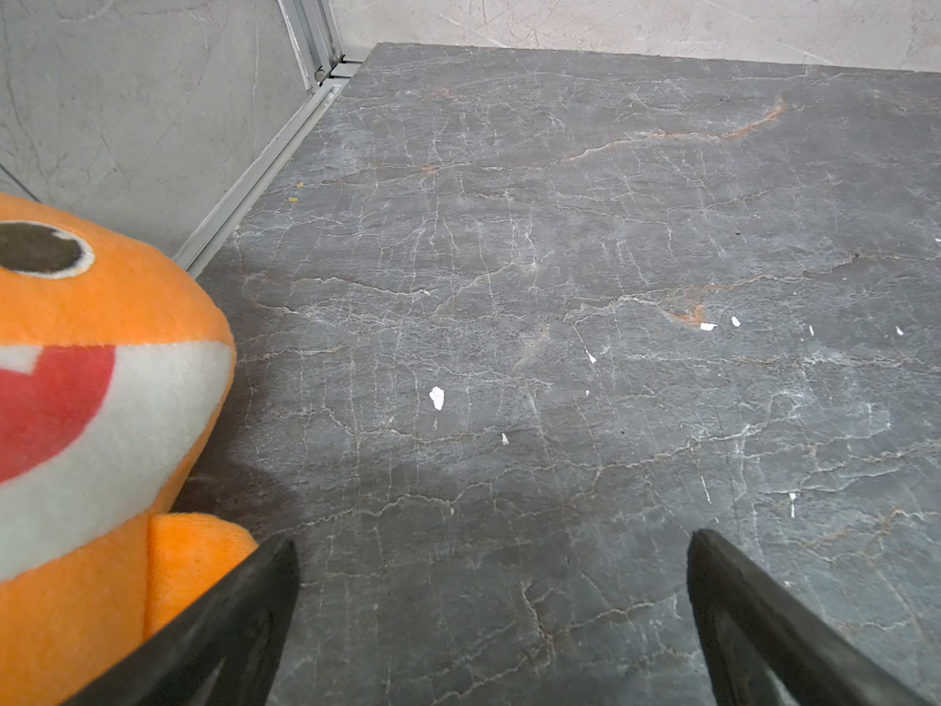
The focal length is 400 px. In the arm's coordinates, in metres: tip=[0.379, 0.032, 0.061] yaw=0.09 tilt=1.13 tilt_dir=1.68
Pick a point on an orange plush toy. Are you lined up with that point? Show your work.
Orange plush toy: at (81, 343)
Where the gripper would land if lowered vertically: (495, 595)
Error right in the picture ≈ -0.106 m
Error up in the picture ≈ 0.046 m
Picture right, in the arm's axes = (cos(yaw), sin(yaw)) = (cos(0.09), sin(0.09)) = (0.996, 0.090)
Picture up, in the arm's axes = (-sin(yaw), cos(yaw)) = (-0.090, 0.996)
Move = error right × picture right + error up × picture up = -0.106 × (0.996, 0.090) + 0.046 × (-0.090, 0.996) = (-0.110, 0.036) m
Target = tip + move = (0.379, 0.032) + (-0.110, 0.036) = (0.269, 0.068) m
Length of the move = √((-0.110)² + 0.036²) = 0.116 m
Lined up (within 0.02 m)? 0.116 ≥ 0.02, so no
